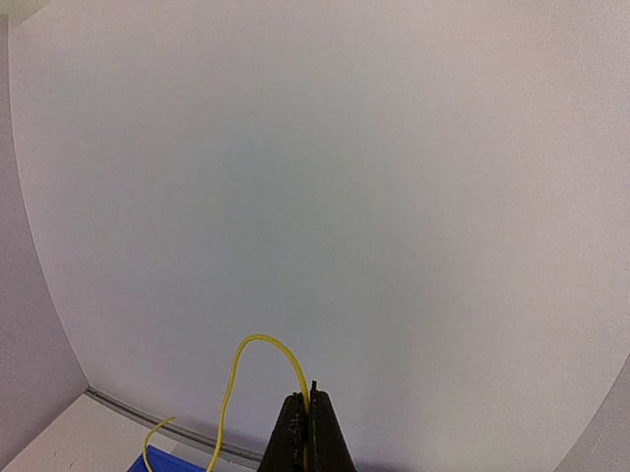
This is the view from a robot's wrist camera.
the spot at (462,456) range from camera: 0.472 metres
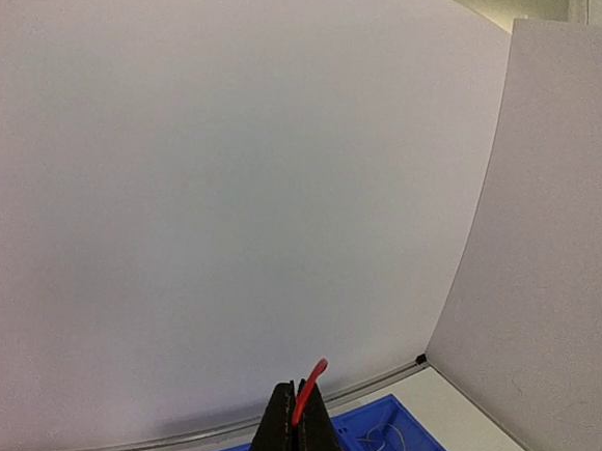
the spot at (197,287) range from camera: 0.533 metres
